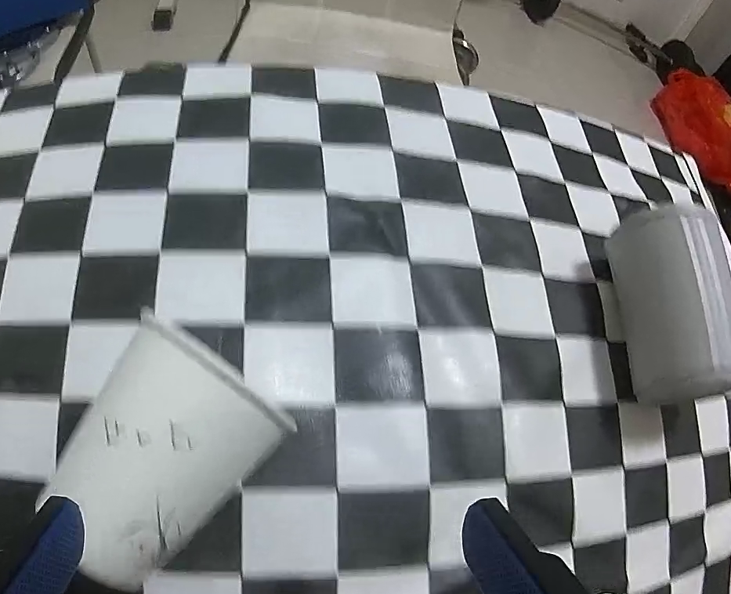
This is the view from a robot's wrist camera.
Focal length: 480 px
what is distance of the checkered bench at <392, 274> to the camera
A) 25.7 centimeters
B) 52.7 centimeters
C) 12.6 centimeters
=> A
Can you see whether the white cup at <170, 454> or the point at <467, 366> is farther from the camera?
A) the white cup at <170, 454>
B) the point at <467, 366>
=> B
Say the depth of the point at <250, 331>.
A) 22.6 centimeters
B) 16.1 centimeters
=> A
Tell me the distance between the checkered bench at <392, 274> and the point at <250, 331>.
A) 4.4 centimeters
B) 8.1 centimeters
C) 2.4 centimeters
D) 1.3 centimeters
=> B
Depth to the point at <221, 179>, please.
A) 13.6 centimeters
B) 25.8 centimeters
=> B
Compute the depth of the point at <404, 277> in camera coordinates.
A) 25.9 centimeters
B) 14.7 centimeters
C) 45.4 centimeters
D) 79.6 centimeters
=> A
